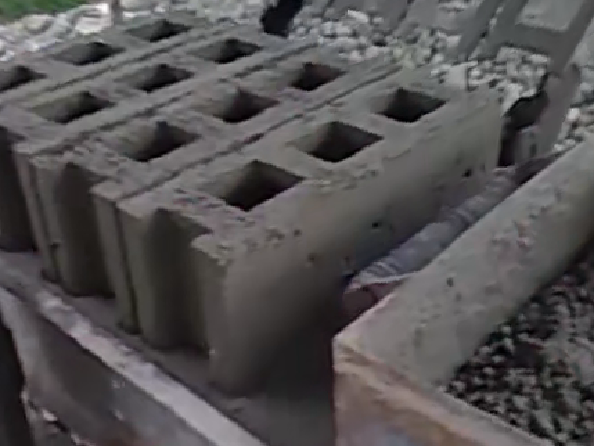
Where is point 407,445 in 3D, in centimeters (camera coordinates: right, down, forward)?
(6.9, 13.9, 52.4)

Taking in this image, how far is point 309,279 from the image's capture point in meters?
0.71

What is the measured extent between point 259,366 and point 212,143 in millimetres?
210

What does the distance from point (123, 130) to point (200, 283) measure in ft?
0.76

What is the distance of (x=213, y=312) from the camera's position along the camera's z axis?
0.66 m

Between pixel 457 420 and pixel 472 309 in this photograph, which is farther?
pixel 472 309

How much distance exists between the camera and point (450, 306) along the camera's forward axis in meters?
0.64

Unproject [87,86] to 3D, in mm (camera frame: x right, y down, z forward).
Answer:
(-240, -156, 967)

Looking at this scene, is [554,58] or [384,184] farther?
[554,58]

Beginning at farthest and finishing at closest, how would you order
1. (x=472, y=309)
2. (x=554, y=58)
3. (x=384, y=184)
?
(x=554, y=58), (x=384, y=184), (x=472, y=309)

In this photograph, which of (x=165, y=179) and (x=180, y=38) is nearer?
(x=165, y=179)

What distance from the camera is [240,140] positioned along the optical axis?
791 mm

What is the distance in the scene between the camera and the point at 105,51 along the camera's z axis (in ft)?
3.47

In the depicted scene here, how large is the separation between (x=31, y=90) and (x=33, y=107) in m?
0.06

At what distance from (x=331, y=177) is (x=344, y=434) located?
23.8 centimetres

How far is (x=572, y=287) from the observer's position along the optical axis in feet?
2.58

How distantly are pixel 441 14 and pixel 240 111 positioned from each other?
504mm

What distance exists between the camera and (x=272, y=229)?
0.65 m

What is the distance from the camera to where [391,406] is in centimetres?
51.7

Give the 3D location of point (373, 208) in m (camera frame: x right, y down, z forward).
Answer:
(0.070, -0.013, 0.777)

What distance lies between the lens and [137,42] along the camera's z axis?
102.7 cm

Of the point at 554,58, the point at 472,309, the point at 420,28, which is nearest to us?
the point at 472,309

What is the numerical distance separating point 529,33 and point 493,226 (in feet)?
1.78
